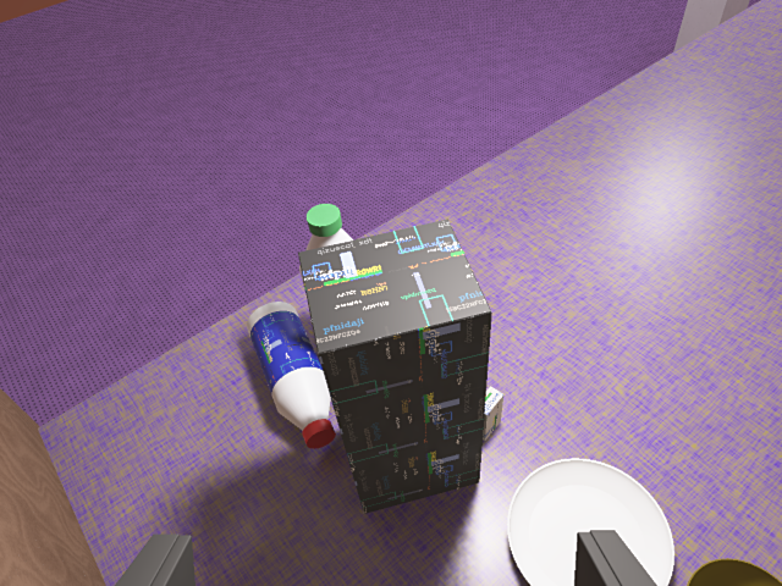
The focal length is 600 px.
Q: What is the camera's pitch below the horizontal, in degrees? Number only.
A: 48
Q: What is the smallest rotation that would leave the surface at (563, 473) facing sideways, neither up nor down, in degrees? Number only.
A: 56
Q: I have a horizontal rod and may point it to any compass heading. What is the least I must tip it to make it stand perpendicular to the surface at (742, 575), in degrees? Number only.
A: 22
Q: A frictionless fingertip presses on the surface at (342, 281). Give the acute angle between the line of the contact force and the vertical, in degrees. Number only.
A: 0
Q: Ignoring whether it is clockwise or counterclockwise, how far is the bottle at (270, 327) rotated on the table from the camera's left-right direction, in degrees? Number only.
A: 66
